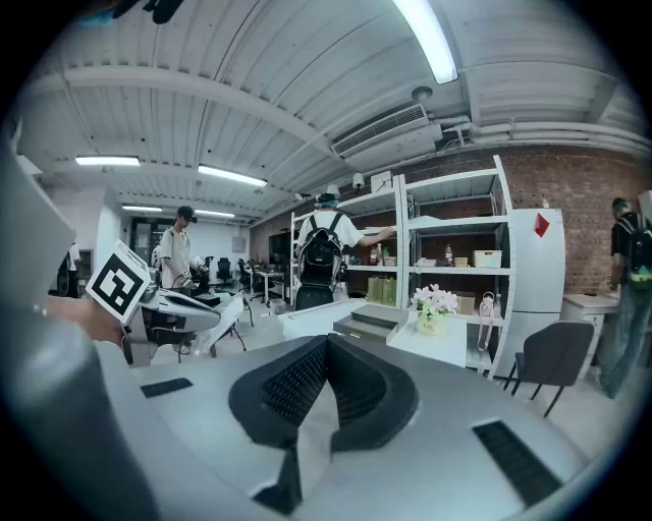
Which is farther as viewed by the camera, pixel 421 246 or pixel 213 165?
pixel 213 165

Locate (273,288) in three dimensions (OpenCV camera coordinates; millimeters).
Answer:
(-1497, 813, 4170)

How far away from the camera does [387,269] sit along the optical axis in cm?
156.1

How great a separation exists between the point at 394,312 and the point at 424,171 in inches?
85.18

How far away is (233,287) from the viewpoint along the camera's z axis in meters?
5.31

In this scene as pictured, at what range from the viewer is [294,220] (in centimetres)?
274.0

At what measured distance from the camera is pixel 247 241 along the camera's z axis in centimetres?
571.0

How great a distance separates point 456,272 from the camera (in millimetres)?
1103

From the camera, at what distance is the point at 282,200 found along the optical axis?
4.39 m

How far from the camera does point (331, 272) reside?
1.18 meters

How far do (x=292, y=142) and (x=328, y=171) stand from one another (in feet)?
3.34

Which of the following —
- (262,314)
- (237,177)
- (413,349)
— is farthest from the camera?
(262,314)

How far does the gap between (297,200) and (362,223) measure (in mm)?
2019

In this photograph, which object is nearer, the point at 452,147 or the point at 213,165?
the point at 452,147

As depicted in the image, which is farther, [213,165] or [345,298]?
[213,165]

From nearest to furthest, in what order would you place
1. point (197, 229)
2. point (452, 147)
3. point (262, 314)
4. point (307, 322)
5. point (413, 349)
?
point (413, 349), point (307, 322), point (452, 147), point (262, 314), point (197, 229)

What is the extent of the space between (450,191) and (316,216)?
153.8cm

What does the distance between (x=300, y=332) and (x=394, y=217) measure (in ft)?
6.82

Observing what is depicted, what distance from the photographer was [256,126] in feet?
5.27

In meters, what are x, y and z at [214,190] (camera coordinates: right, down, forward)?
(-2.977, -1.832, 3.359)

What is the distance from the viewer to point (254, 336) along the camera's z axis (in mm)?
1947

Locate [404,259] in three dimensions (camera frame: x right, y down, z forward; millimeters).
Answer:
(775, 3, 1431)

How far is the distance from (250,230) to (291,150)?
4526 mm
